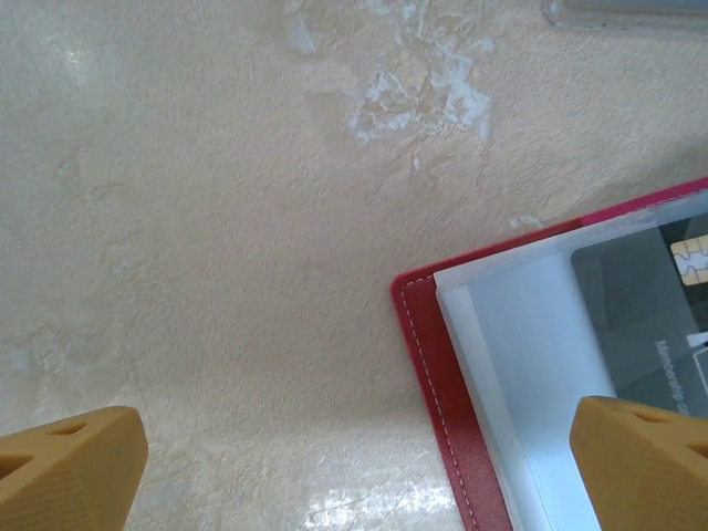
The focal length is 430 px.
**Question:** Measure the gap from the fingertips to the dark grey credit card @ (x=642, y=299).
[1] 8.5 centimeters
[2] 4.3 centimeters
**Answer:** 1

